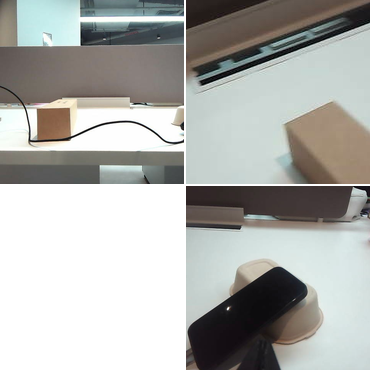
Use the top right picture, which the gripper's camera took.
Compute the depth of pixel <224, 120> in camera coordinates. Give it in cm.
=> 55.2 cm
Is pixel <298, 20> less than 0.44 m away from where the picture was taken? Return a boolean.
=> false
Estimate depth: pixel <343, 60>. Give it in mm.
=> 626 mm
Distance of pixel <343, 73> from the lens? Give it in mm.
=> 599 mm
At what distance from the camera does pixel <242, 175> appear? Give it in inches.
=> 18.4 in
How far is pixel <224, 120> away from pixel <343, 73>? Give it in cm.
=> 18.9 cm
